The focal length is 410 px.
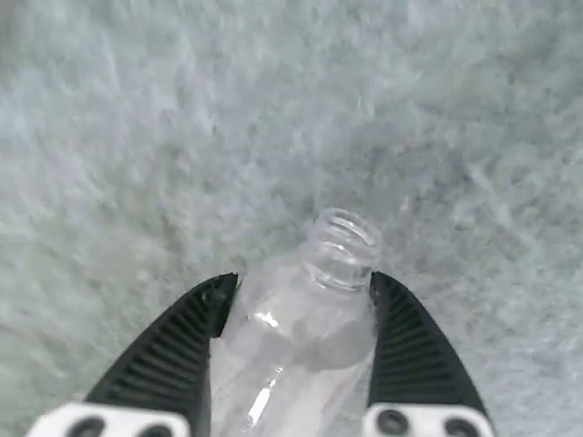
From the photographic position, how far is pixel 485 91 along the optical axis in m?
0.135

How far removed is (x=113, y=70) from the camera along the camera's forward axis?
0.434 feet

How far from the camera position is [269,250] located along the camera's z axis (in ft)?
0.508

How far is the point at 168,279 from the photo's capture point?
6.24 inches

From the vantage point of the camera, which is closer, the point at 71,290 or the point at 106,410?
the point at 106,410

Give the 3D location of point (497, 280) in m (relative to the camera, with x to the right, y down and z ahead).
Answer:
(0.077, 0.024, 0.160)

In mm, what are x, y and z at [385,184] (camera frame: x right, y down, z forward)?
(31, -12, 146)

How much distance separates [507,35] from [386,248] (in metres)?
0.080

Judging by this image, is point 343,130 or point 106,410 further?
point 343,130

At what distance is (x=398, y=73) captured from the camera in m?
0.133

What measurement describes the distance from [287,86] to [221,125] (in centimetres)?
2.5

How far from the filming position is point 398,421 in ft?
0.248

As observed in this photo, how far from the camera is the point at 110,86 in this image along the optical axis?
134 mm

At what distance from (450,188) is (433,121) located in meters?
0.025

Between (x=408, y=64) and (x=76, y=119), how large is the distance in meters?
0.110

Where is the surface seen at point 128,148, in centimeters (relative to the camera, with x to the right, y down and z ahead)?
(-5.8, -2.4, 14.1)

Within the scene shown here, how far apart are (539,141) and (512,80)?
0.024 meters

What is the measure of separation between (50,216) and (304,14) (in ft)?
0.370

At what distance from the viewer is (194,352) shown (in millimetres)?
97

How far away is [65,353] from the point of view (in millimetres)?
171
